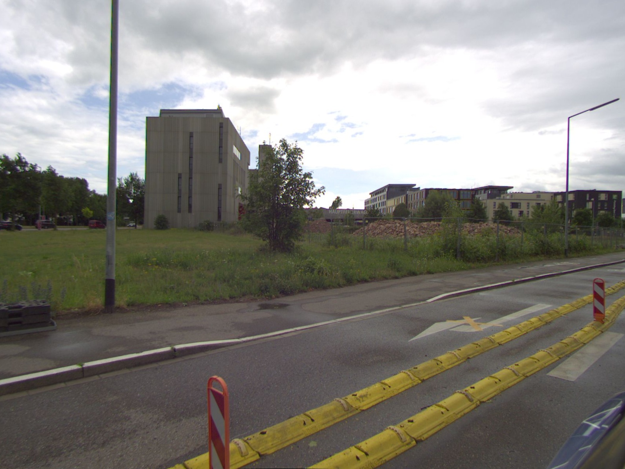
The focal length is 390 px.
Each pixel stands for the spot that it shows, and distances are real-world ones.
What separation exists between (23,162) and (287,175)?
5063 cm

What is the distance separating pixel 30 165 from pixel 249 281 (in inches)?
2283

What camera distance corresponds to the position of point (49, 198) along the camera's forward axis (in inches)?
2297

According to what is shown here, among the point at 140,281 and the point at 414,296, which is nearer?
the point at 140,281

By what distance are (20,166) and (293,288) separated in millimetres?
57994

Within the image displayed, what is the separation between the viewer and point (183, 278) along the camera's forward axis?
9.65 metres

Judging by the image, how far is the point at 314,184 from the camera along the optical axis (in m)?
18.5

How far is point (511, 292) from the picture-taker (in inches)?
398

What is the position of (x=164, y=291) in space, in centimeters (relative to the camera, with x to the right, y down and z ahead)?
(-299, 110, 761)

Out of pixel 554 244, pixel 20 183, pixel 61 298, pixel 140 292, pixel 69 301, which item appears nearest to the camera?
pixel 69 301

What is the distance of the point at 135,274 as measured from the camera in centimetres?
957

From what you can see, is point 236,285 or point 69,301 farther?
point 236,285

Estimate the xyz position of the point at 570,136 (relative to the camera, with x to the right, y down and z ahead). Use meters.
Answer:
(15.47, -5.65, 24.55)

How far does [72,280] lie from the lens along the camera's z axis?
816 cm

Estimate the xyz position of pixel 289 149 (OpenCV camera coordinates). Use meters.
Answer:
(-1.11, -3.89, 18.35)

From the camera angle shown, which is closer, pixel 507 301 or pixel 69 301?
pixel 69 301

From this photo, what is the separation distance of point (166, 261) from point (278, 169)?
23.5 ft

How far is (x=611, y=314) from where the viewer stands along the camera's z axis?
24.1 ft

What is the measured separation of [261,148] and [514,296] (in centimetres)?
1272

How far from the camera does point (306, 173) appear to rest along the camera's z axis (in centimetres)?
1792

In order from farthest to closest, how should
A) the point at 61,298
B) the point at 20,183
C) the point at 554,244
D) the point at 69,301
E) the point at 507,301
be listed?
the point at 20,183 → the point at 554,244 → the point at 507,301 → the point at 61,298 → the point at 69,301

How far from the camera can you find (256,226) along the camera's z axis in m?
17.9

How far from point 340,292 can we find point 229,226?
61218mm
